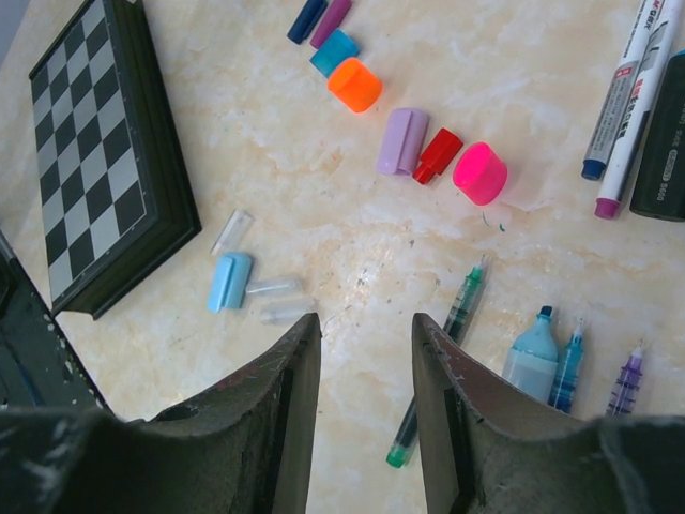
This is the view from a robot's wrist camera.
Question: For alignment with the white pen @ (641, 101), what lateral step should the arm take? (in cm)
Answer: Right: 13 centimetres

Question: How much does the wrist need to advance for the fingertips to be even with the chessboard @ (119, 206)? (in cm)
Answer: 20 centimetres

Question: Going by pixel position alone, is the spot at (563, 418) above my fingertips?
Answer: No

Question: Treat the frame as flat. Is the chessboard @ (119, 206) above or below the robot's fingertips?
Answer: Above

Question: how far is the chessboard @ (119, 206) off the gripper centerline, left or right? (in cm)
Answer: Left: 21 centimetres

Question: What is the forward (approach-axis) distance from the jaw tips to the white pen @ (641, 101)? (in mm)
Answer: 117 millimetres

